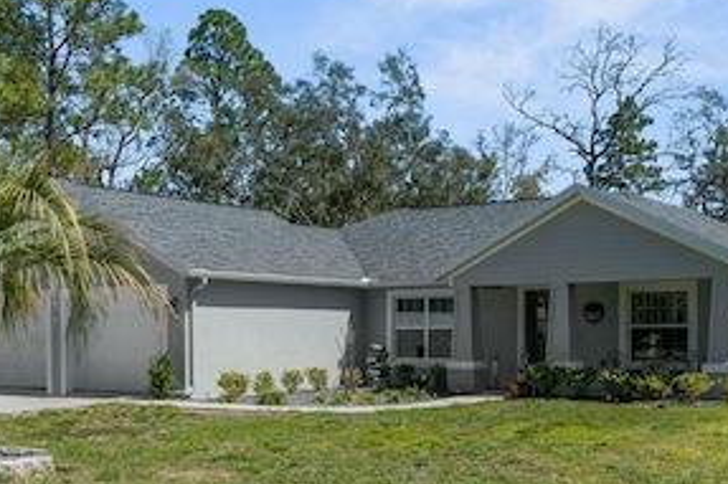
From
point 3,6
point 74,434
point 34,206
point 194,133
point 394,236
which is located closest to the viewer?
point 34,206

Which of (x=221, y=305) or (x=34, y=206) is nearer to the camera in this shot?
(x=34, y=206)

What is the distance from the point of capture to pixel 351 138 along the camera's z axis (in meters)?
44.3

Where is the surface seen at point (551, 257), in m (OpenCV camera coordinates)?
(3.67, 0.32, 20.10)

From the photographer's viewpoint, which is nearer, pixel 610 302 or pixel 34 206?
pixel 34 206

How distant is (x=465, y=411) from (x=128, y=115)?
27.0 meters

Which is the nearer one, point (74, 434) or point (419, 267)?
point (74, 434)

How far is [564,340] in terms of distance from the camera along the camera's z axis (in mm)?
19729

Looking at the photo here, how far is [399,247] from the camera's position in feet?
83.0

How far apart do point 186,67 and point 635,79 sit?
19745 millimetres

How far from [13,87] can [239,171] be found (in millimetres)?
11163

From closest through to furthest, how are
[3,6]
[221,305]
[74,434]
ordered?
[74,434] → [221,305] → [3,6]

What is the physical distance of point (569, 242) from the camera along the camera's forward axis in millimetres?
19917

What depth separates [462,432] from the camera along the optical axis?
46.1ft

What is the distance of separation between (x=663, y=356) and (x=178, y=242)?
1002 centimetres

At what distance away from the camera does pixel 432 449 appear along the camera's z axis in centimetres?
1234

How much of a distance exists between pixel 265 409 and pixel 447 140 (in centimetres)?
2949

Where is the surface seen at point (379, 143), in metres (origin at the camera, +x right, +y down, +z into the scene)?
(0.63, -4.18, 44.21)

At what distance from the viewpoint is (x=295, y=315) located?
22.2 m

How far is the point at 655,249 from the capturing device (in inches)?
744

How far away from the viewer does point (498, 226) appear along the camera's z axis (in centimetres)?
2496

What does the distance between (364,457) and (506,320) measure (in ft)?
36.2

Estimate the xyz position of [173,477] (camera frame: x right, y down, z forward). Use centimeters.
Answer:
(-196, 243, 1024)
